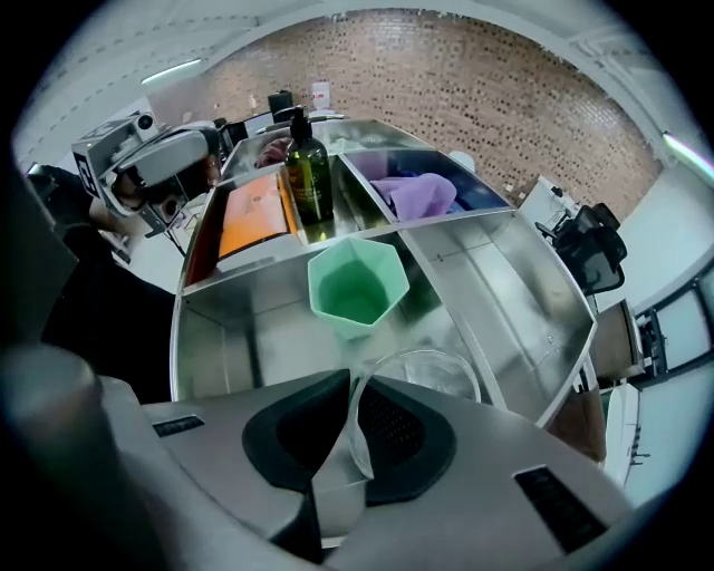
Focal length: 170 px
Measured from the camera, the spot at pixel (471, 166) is 87.5 inches away.
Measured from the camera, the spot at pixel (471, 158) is 87.4 inches away.
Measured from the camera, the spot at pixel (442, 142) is 92.0 inches away.
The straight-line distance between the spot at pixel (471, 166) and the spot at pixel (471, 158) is 7.8 inches.
